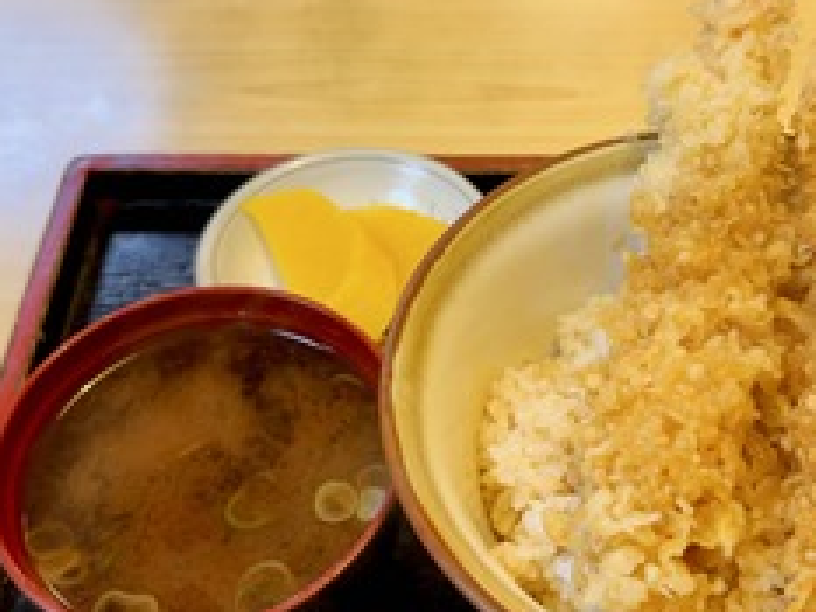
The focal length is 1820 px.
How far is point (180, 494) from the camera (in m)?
0.461
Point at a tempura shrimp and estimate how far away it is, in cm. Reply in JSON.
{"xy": [674, 312], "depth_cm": 45.2}
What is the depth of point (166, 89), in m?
0.631
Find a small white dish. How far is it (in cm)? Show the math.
Pixel: (341, 187)
Edge pixels: (197, 250), (460, 173)
Size in pixels = √((460 - 197)² + (250 - 173)²) = 274 px
Real size ≈ 8.6 cm
Distance = focal length · real size / size in pixels = 1820 · 8.6 / 274 = 57.1 cm
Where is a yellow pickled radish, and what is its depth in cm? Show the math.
Pixel: (327, 257)
Edge pixels: (253, 197), (390, 312)
Size in pixels = √((390 - 253)² + (312 - 197)²) = 179 px
Real size ≈ 5.2 cm
Distance = focal length · real size / size in pixels = 1820 · 5.2 / 179 = 52.9 cm
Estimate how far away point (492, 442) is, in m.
0.471
